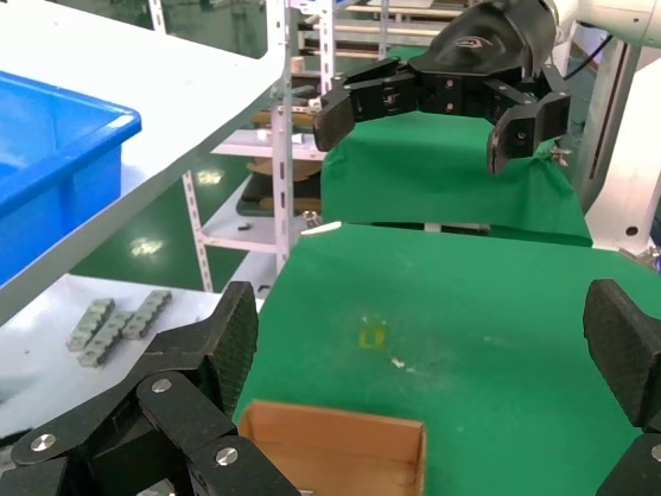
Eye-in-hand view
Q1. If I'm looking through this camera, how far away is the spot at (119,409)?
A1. 10.7 centimeters

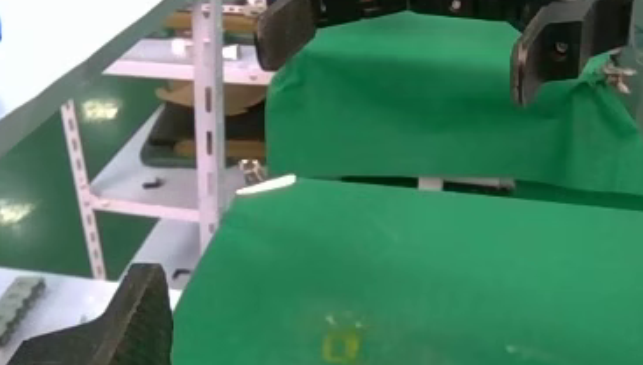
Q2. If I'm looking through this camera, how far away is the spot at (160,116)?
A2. 210.8 centimeters

